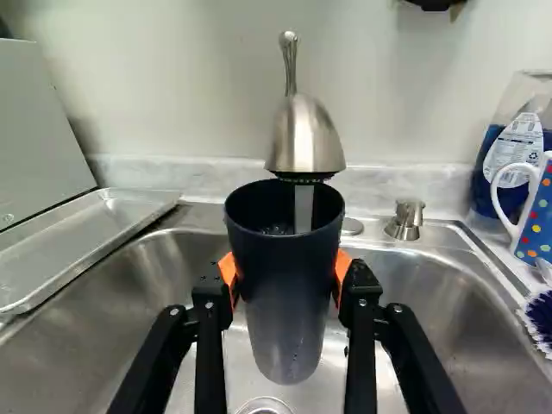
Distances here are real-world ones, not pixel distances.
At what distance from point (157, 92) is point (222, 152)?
17.2 centimetres

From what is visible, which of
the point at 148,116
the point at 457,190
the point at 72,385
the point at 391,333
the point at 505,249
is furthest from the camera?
the point at 148,116

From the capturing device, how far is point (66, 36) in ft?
1.303

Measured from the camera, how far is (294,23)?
1.078ft

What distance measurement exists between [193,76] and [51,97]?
285 millimetres

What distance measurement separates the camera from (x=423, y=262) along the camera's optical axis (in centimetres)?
30.7

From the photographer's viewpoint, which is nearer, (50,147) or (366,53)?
(366,53)

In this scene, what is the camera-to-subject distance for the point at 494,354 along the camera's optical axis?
224 millimetres

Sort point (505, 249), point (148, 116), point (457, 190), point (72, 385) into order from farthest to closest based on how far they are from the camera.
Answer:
1. point (148, 116)
2. point (457, 190)
3. point (505, 249)
4. point (72, 385)

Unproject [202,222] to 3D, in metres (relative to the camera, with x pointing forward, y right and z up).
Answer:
(0.404, -0.159, -0.013)

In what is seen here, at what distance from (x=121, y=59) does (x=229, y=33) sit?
23.9 centimetres

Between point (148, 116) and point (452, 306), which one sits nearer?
point (452, 306)

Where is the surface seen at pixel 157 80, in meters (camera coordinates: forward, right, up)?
(0.409, -0.254, 0.272)

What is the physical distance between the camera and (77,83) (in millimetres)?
440

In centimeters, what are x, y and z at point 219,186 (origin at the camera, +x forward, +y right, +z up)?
(46.9, -14.6, 6.5)

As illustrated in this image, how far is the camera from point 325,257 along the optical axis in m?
0.105

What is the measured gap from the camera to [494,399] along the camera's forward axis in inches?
8.31

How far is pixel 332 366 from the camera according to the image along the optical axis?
0.354 m

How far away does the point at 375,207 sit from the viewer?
417 millimetres

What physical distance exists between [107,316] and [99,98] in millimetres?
460

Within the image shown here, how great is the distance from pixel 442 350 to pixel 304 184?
13.81 inches

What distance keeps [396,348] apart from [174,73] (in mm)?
528
